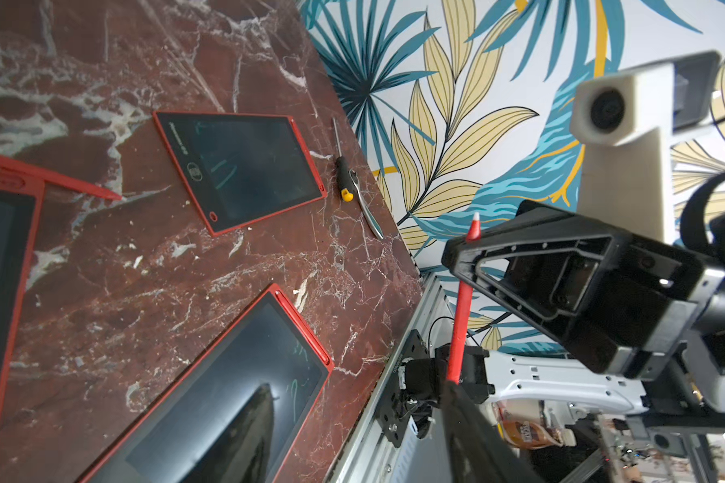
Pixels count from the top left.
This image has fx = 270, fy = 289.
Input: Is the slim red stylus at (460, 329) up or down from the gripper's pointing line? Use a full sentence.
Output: In the gripper's own frame, pointing straight at the slim red stylus at (460, 329) requires the gripper to move down.
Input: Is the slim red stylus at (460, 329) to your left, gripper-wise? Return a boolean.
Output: false
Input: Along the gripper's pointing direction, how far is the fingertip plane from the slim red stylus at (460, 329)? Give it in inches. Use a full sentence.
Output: Counting only the direction the gripper points, the slim red stylus at (460, 329) is ahead of the jaw tips by 2.6 in.
